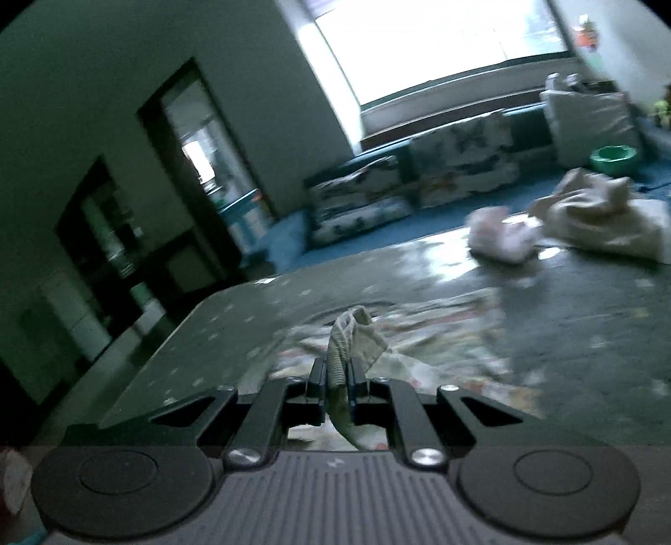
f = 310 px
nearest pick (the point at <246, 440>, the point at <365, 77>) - the point at <246, 440>
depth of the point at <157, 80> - 1.93 m
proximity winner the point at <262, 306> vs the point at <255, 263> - the point at <262, 306>
